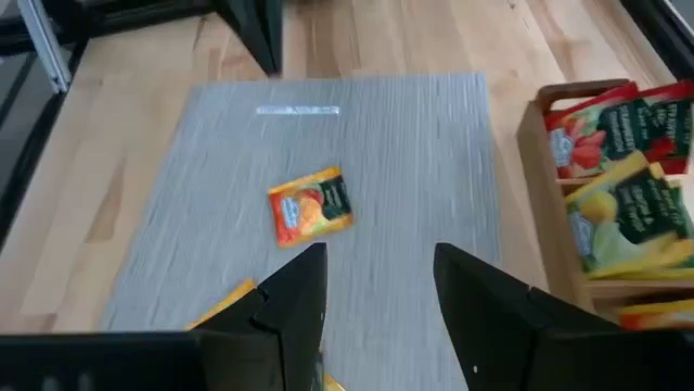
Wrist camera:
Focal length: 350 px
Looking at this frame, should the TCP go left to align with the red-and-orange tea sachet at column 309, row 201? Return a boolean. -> True
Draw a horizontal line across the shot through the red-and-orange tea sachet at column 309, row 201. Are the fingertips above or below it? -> Below.
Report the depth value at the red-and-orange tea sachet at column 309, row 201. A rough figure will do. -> 344 mm.
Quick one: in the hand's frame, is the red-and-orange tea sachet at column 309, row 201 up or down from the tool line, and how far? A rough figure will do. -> 70 mm down.
